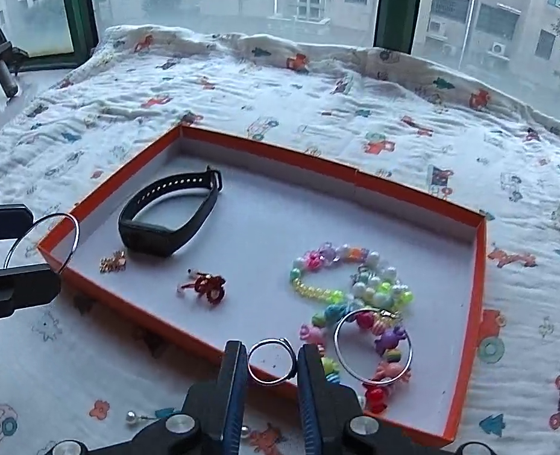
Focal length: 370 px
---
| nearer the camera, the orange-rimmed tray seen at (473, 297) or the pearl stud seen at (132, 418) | The pearl stud. |
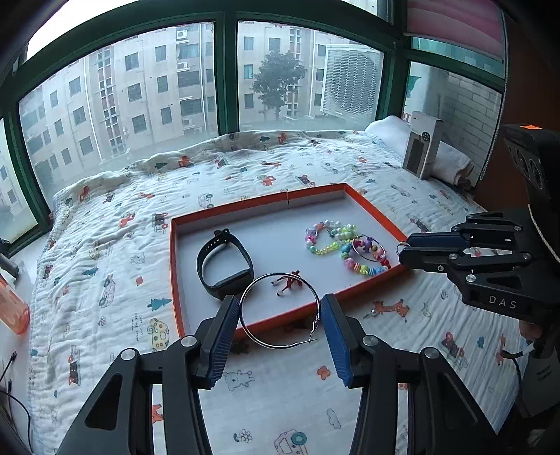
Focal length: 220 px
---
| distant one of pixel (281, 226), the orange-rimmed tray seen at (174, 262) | Pixel (281, 226). |
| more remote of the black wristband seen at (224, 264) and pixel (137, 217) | Pixel (137, 217). |
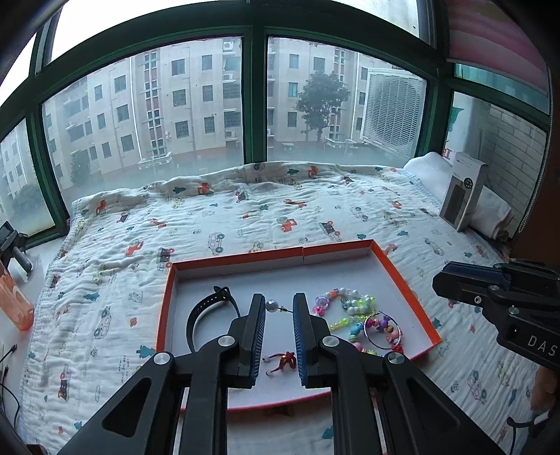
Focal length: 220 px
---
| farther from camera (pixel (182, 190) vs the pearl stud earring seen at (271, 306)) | Pixel (182, 190). |
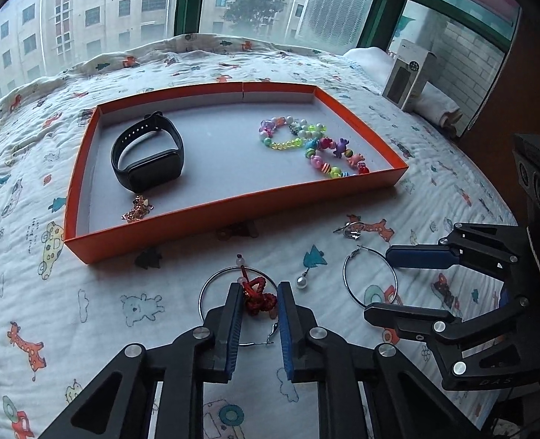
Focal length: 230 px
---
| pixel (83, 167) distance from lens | 0.14 meters. |
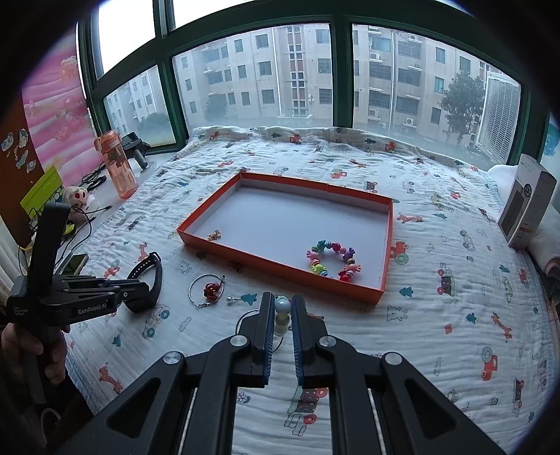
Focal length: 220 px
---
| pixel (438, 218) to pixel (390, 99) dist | 0.37 meters. |
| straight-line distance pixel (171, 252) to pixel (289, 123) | 0.53 meters. |
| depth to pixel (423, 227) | 0.31 meters. |
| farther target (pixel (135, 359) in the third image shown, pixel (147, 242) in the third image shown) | Pixel (147, 242) in the third image shown. |
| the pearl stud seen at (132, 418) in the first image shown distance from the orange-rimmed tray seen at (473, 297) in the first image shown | 0.23 meters. |
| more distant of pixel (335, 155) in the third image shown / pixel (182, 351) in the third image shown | Pixel (335, 155) in the third image shown. |
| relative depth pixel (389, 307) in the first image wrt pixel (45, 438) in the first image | 0.07 meters. |
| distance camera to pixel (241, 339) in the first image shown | 0.22 meters. |
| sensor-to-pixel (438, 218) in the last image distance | 0.32 meters. |
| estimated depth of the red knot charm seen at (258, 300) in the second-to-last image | 0.12 meters. |
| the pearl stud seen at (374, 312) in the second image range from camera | 0.22 meters. |
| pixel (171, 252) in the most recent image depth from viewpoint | 0.32 meters. |
